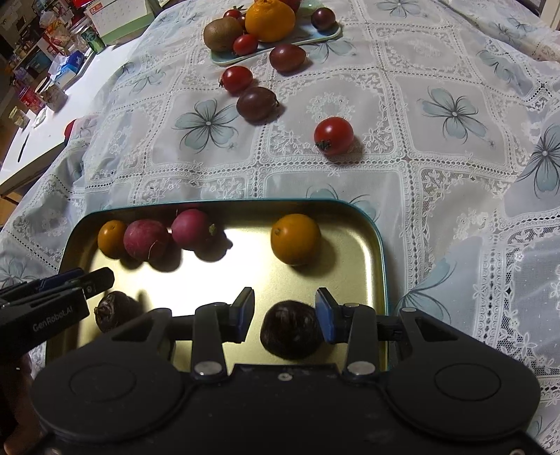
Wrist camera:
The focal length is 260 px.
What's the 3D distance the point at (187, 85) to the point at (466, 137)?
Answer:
33.2 centimeters
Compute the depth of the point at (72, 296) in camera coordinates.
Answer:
11.8 centimeters
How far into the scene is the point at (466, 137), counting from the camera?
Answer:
19.9 centimeters
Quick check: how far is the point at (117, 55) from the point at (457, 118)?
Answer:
101.5 centimeters
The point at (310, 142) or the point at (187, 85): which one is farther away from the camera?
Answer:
the point at (187, 85)
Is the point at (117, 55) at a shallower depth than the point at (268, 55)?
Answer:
no
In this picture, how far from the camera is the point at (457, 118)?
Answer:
20.7 centimeters
